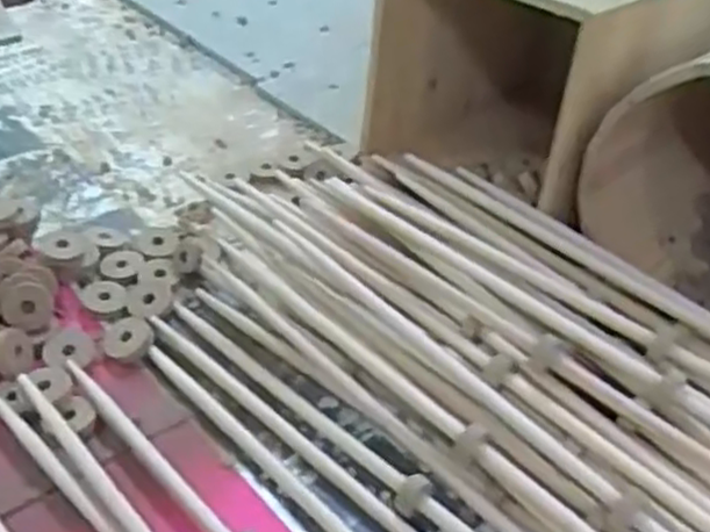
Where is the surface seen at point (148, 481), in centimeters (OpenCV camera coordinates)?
(-13.1, 13.7, 53.9)

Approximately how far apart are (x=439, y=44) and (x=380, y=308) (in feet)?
0.897

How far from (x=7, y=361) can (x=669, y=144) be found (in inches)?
22.34

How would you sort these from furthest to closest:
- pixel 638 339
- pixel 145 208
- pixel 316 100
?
pixel 316 100
pixel 145 208
pixel 638 339

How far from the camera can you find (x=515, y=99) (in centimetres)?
86.3

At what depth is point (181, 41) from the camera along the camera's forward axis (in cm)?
104.3

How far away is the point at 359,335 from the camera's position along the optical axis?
0.596 meters

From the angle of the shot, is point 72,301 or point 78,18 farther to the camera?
point 78,18

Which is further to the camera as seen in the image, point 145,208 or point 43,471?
point 145,208

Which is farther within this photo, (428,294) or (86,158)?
(86,158)

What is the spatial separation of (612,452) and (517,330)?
92 mm

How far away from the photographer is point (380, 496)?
0.530 meters

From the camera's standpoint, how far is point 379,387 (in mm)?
580

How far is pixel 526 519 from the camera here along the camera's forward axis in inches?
19.51

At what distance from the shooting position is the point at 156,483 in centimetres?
53.7

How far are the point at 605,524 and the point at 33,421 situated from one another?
366mm

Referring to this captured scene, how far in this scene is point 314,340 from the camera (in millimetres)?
618

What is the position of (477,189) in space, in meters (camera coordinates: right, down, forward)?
(0.095, -0.060, 0.653)

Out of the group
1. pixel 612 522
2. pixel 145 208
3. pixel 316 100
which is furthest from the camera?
pixel 316 100

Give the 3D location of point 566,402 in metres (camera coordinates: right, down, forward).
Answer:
(0.128, 0.082, 0.507)

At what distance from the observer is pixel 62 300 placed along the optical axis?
65.1cm

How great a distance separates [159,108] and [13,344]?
0.387 m

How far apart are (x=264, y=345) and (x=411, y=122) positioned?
0.271 metres
